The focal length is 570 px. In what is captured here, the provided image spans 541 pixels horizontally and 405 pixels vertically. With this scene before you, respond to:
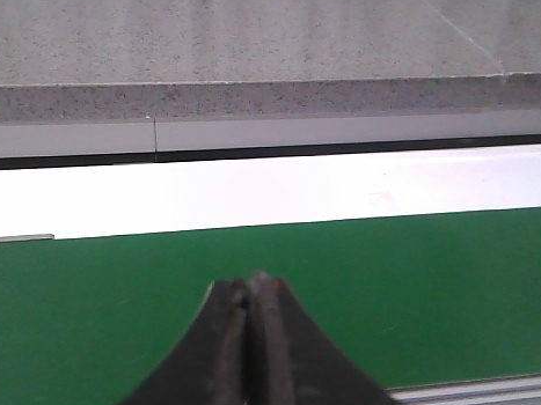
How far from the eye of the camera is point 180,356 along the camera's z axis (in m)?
0.083

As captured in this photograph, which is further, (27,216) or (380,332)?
(27,216)

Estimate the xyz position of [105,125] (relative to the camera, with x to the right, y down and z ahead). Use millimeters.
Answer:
(-172, -80, 584)

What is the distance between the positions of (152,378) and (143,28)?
64.4cm

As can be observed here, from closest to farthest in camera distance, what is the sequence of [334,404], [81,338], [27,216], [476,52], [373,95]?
[334,404] → [81,338] → [27,216] → [373,95] → [476,52]

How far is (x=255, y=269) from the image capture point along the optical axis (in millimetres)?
398

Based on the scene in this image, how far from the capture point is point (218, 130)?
610 mm

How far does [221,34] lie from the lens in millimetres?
661

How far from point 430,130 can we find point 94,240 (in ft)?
1.343

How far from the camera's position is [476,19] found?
744 mm

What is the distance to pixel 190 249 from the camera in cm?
40.9

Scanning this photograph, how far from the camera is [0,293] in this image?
366mm

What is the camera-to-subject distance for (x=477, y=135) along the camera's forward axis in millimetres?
670

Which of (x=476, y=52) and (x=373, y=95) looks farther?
(x=476, y=52)

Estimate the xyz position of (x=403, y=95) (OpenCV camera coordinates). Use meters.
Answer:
(0.140, -0.113, 0.606)

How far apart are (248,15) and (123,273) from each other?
0.442m

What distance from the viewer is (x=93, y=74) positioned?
22.00 inches

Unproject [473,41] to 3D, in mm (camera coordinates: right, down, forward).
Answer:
(238, -191, 680)

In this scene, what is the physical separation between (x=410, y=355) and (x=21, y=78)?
1.431ft

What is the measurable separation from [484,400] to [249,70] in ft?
1.246

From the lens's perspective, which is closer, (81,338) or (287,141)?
(81,338)

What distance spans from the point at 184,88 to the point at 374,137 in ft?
0.739

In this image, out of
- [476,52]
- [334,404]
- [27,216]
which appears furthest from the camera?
[476,52]
